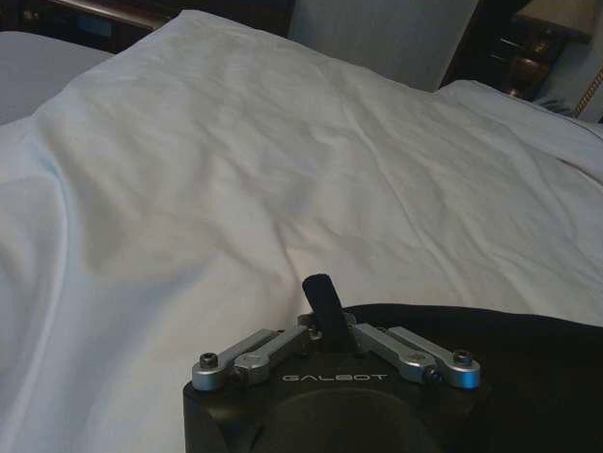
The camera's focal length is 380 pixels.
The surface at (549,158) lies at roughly 83.0 centimetres from the camera.
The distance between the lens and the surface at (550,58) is 222.3 centimetres.
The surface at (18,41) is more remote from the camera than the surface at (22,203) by 84.6 centimetres.
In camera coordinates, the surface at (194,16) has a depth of 121.5 centimetres.
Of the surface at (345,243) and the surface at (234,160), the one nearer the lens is the surface at (345,243).
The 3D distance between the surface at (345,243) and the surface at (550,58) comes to 257.7 centimetres.
